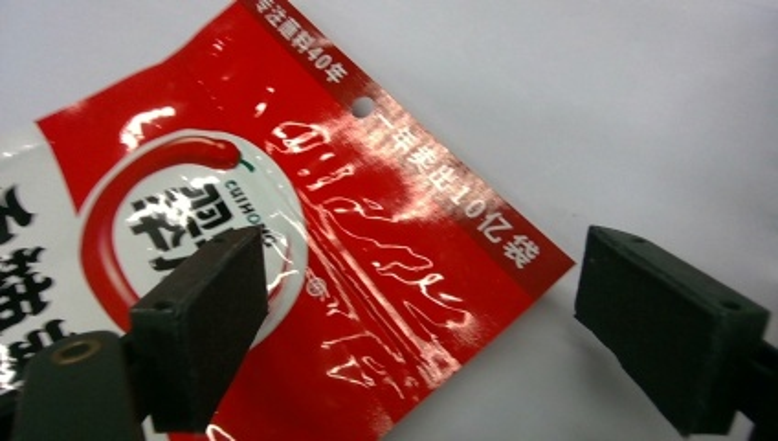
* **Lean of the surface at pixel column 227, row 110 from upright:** 82 deg
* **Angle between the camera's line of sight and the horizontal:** 62 deg
